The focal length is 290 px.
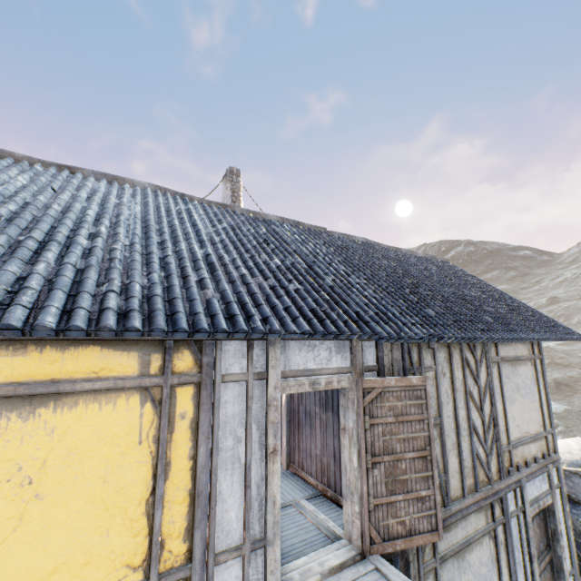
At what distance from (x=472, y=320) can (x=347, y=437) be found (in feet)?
11.4

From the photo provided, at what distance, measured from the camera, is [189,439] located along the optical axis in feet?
9.84

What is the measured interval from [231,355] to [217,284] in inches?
33.4

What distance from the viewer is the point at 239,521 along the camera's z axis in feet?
10.2

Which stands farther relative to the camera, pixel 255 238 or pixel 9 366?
pixel 255 238

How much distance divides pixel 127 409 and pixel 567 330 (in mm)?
10028

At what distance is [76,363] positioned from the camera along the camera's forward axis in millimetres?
2623

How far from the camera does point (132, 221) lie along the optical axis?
4.18 meters

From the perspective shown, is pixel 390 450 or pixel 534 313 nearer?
pixel 390 450

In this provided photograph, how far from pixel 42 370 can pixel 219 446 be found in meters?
1.80

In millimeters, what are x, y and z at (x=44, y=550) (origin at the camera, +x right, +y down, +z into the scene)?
(-1977, 2086, 2330)

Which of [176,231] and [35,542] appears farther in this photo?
[176,231]

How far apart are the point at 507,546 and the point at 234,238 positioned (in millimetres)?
7630

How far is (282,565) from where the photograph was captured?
378 centimetres

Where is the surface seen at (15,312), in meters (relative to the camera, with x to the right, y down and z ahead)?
(-1.93, 0.16, 2.04)

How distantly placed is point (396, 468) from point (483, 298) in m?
5.60

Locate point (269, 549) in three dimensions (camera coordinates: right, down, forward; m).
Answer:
(-0.23, 2.83, 3.17)

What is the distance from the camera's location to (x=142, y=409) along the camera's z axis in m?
2.83

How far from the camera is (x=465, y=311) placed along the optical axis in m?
6.00

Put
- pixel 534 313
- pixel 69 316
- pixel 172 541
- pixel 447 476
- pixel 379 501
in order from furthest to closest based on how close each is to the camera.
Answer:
pixel 534 313 → pixel 447 476 → pixel 379 501 → pixel 172 541 → pixel 69 316

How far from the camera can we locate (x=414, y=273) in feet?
24.2

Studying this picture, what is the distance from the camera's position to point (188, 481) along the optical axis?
9.62 feet

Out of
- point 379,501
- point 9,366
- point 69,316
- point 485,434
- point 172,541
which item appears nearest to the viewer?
point 69,316
